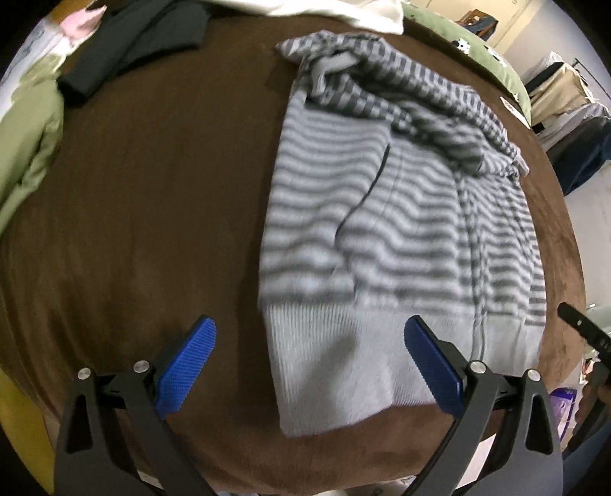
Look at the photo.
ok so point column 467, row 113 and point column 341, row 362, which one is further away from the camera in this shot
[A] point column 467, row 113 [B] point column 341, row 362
A
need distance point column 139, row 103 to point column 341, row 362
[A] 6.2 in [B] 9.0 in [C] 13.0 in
C
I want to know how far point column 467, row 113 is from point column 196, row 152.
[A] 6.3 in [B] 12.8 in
B
